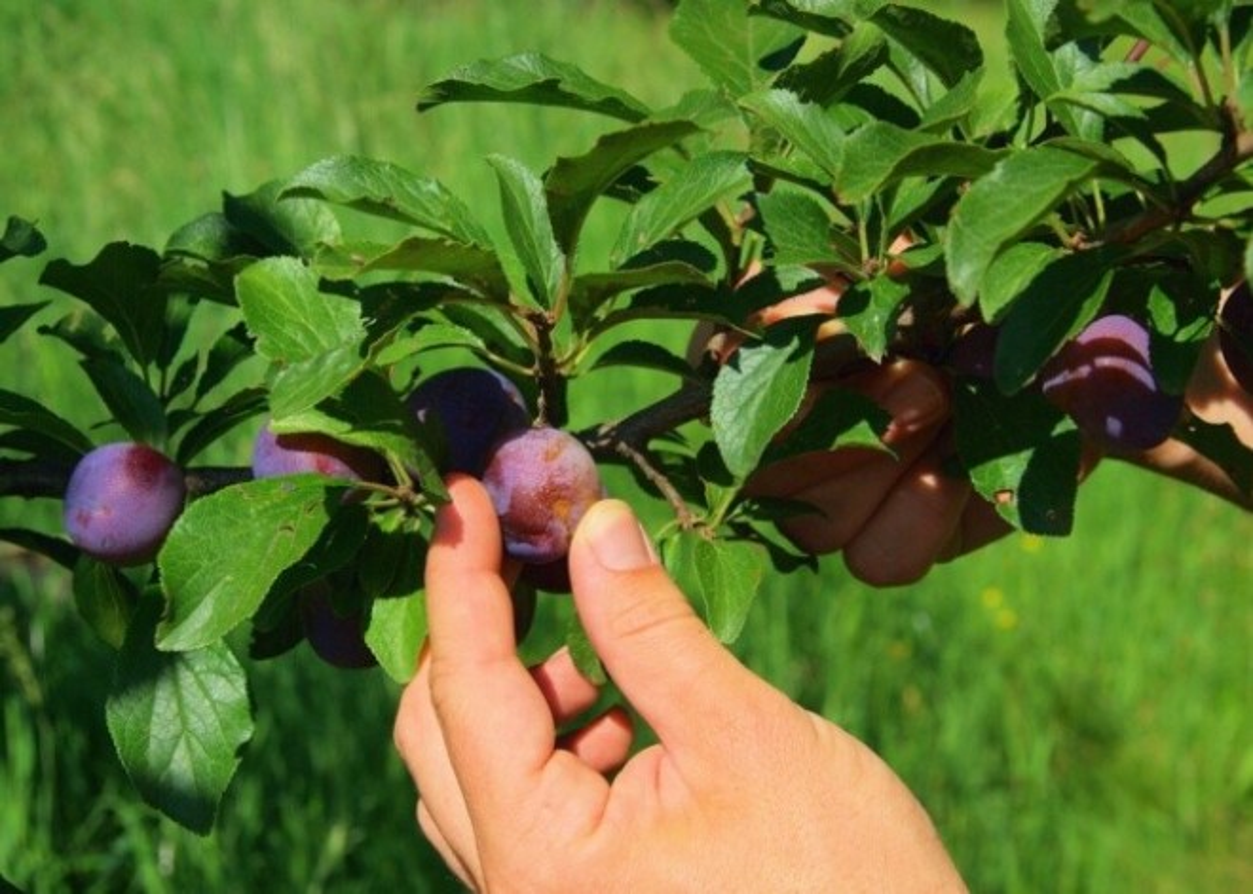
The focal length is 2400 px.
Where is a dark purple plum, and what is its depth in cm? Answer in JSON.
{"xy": [1111, 386], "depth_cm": 64.9}
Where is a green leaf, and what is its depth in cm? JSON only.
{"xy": [179, 722], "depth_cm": 65.3}
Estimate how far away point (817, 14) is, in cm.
63.9
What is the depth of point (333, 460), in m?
0.640
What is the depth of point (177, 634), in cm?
60.2
